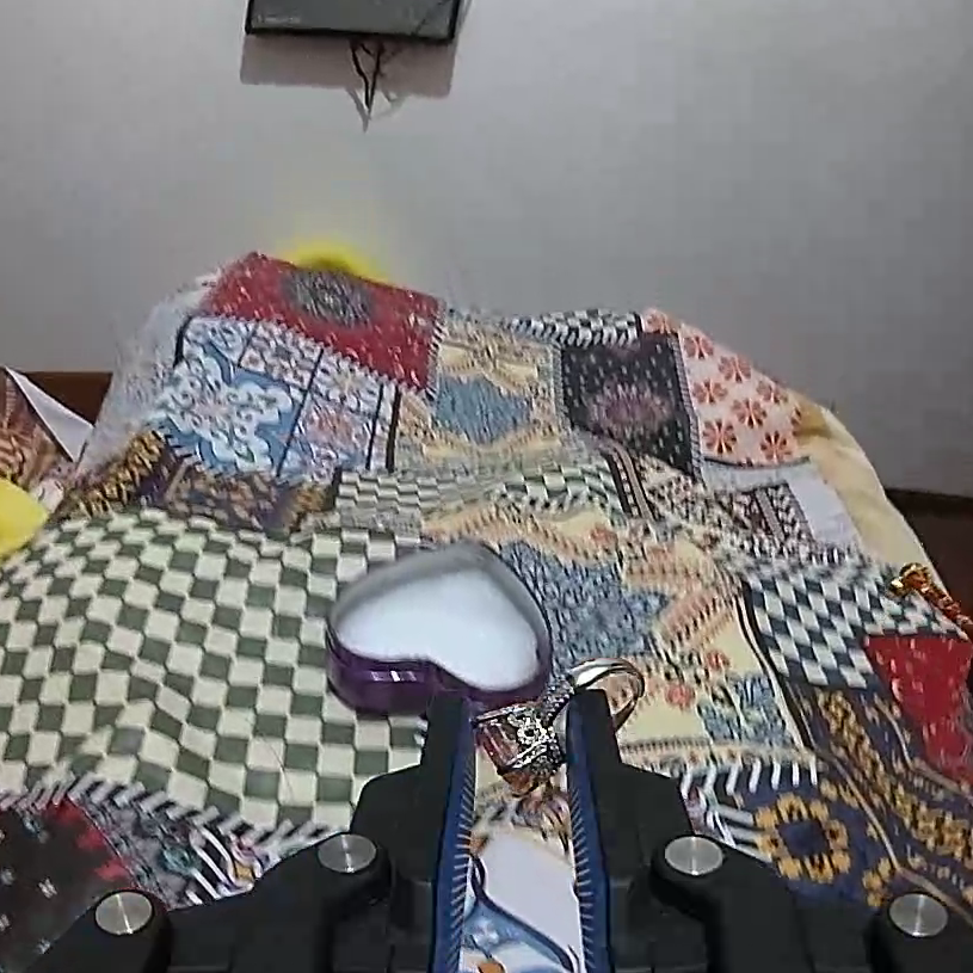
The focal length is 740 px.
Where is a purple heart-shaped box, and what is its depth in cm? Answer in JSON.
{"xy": [445, 619], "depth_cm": 33.8}
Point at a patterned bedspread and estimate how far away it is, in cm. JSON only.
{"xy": [127, 710], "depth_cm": 26.7}
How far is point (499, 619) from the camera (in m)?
0.35
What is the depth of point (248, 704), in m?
0.30
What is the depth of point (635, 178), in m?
1.42
